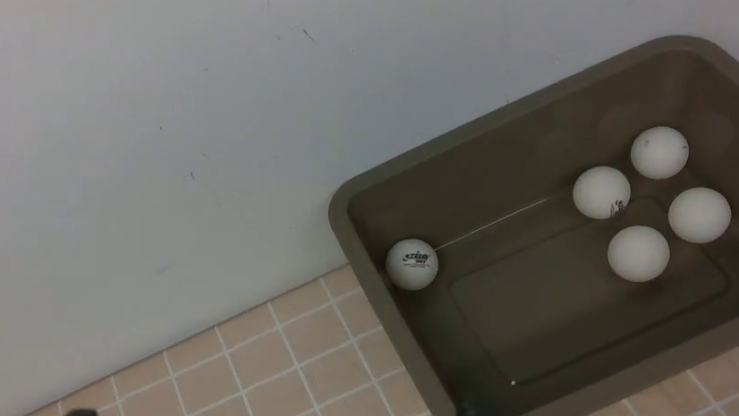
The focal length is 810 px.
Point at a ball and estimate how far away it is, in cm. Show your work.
Pixel: (636, 250)
Edges: (638, 225), (638, 282)
Size in the image = 282 - 225 = 57 px
Real size ≈ 4.1 cm
Distance from the camera = focal length · real size / size in the image = 810 · 4.1 / 57 = 58.3 cm
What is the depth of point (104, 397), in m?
0.66
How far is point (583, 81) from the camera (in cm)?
59.2
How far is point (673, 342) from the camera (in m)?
0.56
